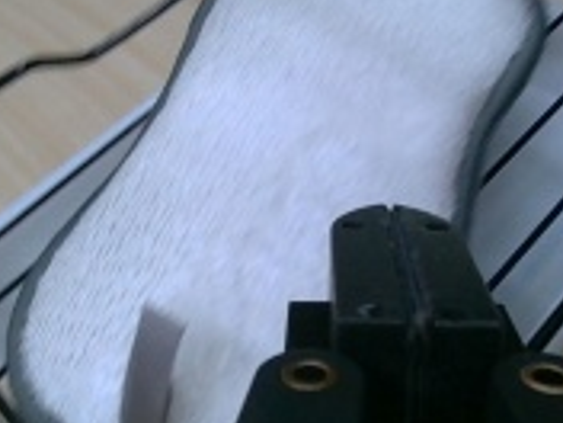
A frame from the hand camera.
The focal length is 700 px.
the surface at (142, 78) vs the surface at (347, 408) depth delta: 0.195 meters
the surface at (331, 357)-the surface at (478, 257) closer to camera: the surface at (331, 357)
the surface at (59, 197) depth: 0.195 meters
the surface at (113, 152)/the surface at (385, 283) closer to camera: the surface at (385, 283)
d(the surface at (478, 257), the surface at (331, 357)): 0.121 meters
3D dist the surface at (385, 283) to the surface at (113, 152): 0.141 meters
